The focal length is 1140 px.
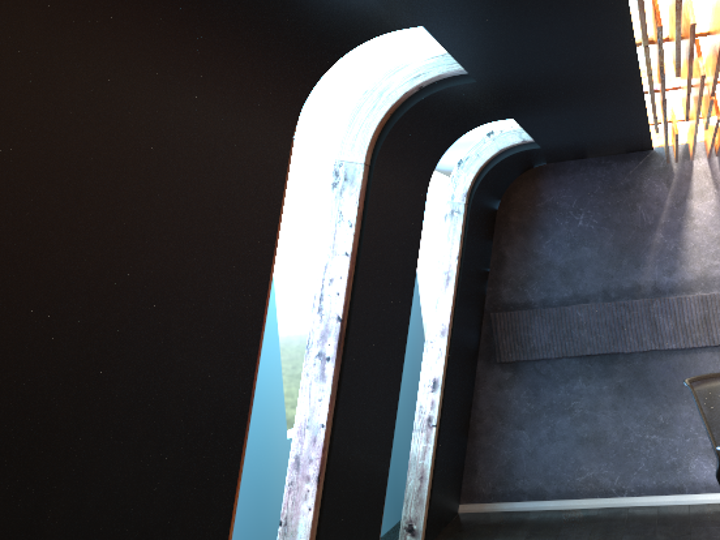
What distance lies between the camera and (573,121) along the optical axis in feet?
27.3

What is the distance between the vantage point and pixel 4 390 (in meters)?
3.17

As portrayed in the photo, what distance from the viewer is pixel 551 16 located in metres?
5.02

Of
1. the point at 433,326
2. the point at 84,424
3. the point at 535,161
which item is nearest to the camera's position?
the point at 84,424

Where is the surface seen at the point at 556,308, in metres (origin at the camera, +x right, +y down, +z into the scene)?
(1.81, 0.33, 11.07)

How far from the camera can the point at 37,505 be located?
3.48 m

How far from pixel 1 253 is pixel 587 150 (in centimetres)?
787

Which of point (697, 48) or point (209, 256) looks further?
point (697, 48)

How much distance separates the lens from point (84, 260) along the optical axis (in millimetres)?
3461

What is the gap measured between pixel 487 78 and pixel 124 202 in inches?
125

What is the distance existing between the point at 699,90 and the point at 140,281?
4.14m

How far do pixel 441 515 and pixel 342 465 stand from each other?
3739mm

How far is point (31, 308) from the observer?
10.6 ft

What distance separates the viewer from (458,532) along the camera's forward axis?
10368mm

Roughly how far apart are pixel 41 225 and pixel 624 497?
8.64m

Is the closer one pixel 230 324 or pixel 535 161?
pixel 230 324

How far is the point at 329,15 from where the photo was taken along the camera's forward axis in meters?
4.48

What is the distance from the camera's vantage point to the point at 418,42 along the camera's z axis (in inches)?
298

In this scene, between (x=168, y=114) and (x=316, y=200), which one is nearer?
(x=168, y=114)

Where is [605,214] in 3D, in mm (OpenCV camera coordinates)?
(2285, -531, 10971)

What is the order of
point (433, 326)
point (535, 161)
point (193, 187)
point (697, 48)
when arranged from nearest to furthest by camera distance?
point (193, 187), point (697, 48), point (433, 326), point (535, 161)

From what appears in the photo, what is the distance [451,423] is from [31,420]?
23.5 feet

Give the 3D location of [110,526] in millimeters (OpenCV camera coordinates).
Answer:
(-828, 827, 3988)
